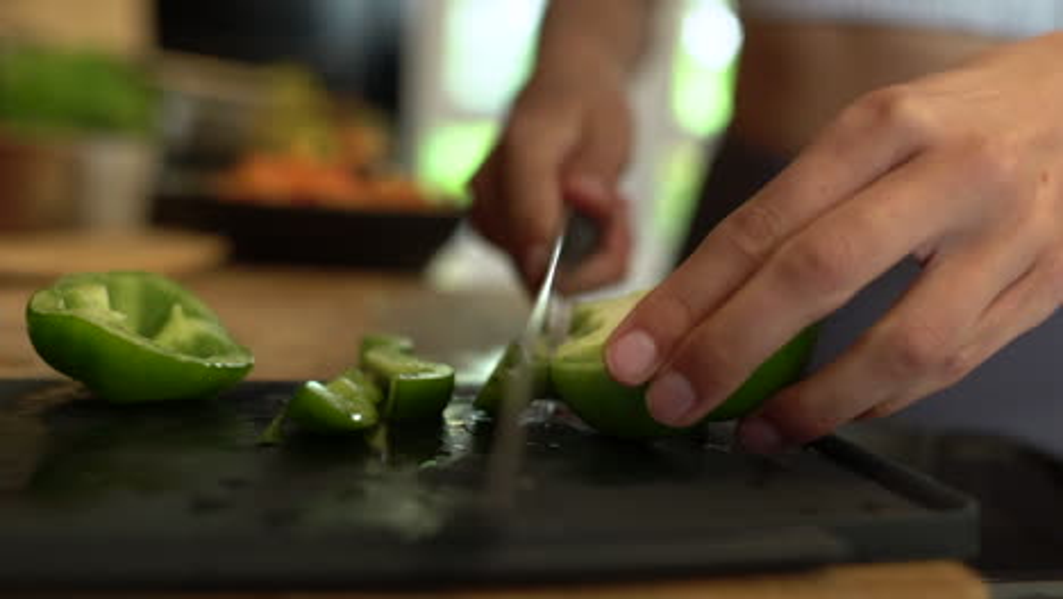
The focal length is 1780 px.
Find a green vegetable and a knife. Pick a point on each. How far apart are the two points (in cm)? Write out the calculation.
Green vegetable: pixel (630, 402), depth: about 64.7 cm
Knife: pixel (525, 350), depth: about 68.0 cm
Offset in the image plane: about 4.2 cm
Depth offset = 68.0 - 64.7 = 3.3 cm
Straight-line distance = sqrt(offset in the image plane^2 + depth offset^2) = sqrt(4.2^2 + 3.3^2) = 5.3 cm
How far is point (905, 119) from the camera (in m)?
0.63
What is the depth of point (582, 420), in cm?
67.7
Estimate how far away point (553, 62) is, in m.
0.97
